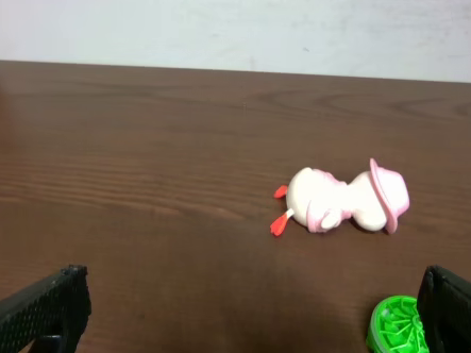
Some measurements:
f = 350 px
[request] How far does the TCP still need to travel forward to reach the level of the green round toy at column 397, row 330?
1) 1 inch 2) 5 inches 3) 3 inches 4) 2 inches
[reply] 3
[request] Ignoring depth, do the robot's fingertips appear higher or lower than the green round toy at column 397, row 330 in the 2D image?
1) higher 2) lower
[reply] 1
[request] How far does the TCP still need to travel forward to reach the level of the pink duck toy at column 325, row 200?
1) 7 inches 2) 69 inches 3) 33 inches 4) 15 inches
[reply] 1
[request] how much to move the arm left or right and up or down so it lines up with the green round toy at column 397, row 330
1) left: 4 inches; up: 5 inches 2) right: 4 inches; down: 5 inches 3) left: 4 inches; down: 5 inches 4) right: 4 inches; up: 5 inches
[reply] 2
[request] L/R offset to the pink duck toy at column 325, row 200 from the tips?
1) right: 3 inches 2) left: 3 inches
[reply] 1
